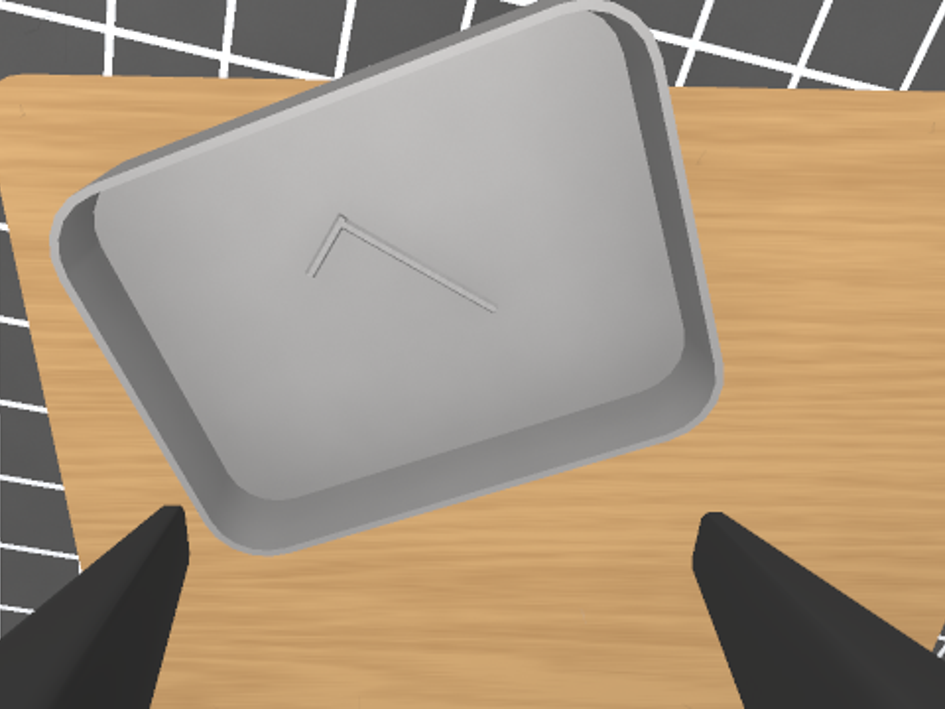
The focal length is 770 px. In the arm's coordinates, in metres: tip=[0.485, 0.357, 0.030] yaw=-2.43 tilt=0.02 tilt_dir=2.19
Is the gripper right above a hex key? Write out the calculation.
Hex key: at (396, 255)
Where the gripper would land: (422, 292)
Error right in the image ~ -0.008 m
Error up in the image ~ 0.012 m
Image right, in the arm's axes = (cos(yaw), sin(yaw)) = (cos(-2.43), sin(-2.43)) = (-0.757, -0.653)
Image up, in the arm's axes = (-sin(yaw), cos(yaw)) = (0.653, -0.757)
Move = error right * image right + error up * image up = -0.008 * (-0.757, -0.653) + 0.012 * (0.653, -0.757) = (0.014, -0.004) m
New position = tip + move = (0.485, 0.357) + (0.014, -0.004) = (0.499, 0.353) m
Distance to move = sqrt(0.014**2 + (-0.004)**2) = 0.015 m
Lined up (within 0.02 m)? 0.015 < 0.02, so yes
